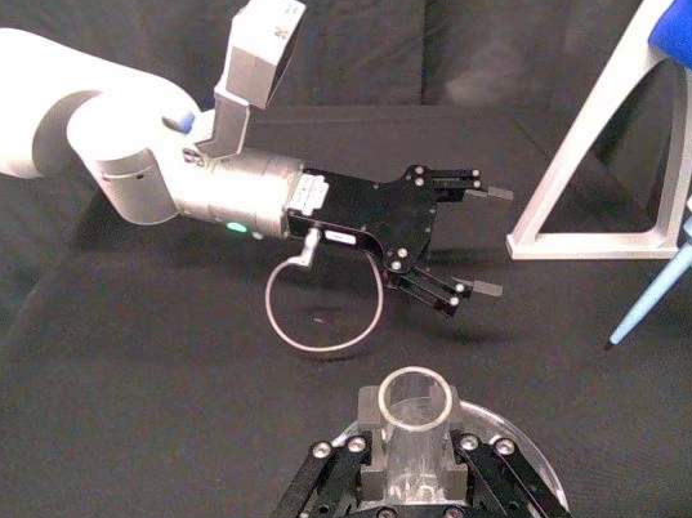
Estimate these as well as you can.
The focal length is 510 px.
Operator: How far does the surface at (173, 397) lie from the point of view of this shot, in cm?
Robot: 36.6 centimetres
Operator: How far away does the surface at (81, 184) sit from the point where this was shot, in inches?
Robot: 32.4 inches
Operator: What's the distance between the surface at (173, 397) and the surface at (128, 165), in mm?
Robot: 163 millimetres
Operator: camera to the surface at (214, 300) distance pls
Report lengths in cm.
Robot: 43.7 centimetres
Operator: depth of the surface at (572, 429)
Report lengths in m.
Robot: 0.348 metres
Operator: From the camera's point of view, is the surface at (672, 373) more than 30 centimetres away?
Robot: yes
